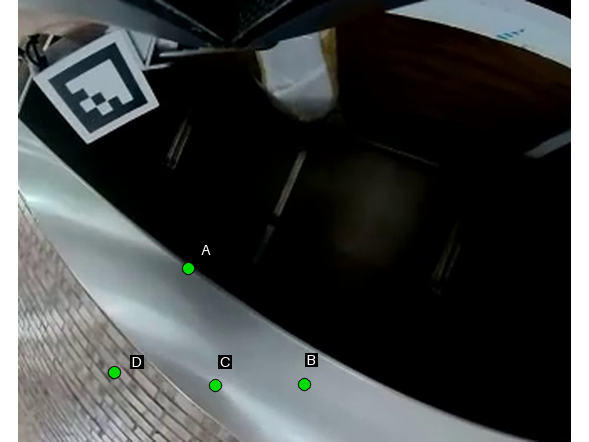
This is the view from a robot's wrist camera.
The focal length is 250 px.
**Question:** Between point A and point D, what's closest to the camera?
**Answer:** point A

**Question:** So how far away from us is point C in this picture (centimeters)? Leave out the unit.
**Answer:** 13.7

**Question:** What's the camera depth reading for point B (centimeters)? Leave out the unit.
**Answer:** 12.8

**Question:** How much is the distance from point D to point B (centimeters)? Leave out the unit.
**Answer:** 102.6

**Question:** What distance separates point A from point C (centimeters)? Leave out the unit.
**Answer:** 7.2

